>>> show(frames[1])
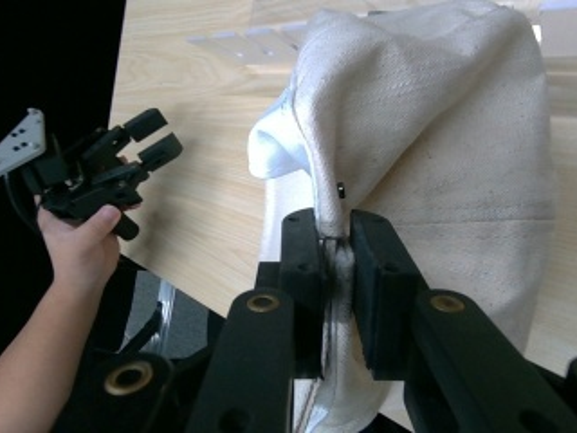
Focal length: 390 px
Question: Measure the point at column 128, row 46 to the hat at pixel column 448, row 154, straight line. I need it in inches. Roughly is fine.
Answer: 21 in

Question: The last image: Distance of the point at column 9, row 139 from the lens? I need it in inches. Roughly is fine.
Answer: 13 in

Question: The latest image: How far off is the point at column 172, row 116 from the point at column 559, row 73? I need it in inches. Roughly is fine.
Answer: 15 in

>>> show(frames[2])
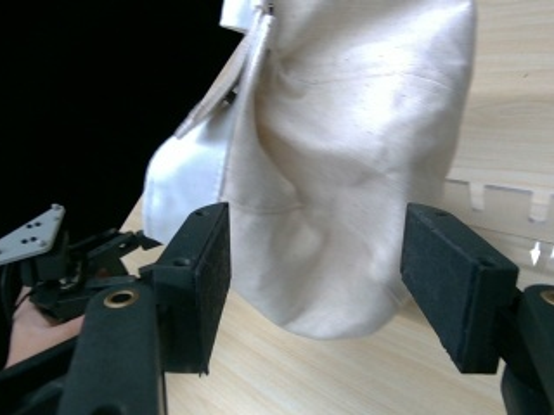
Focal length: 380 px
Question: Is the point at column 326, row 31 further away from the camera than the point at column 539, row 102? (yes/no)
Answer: no

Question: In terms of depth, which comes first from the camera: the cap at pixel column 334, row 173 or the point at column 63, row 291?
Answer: the cap at pixel column 334, row 173

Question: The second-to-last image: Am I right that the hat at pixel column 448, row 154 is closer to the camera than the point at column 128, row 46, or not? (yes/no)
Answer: yes

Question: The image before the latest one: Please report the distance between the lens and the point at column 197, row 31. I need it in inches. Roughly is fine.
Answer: 17 in

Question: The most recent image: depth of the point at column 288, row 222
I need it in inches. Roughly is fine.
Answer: 7 in

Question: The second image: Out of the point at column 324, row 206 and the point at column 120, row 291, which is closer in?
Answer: the point at column 120, row 291

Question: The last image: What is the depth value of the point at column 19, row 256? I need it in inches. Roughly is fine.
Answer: 13 in

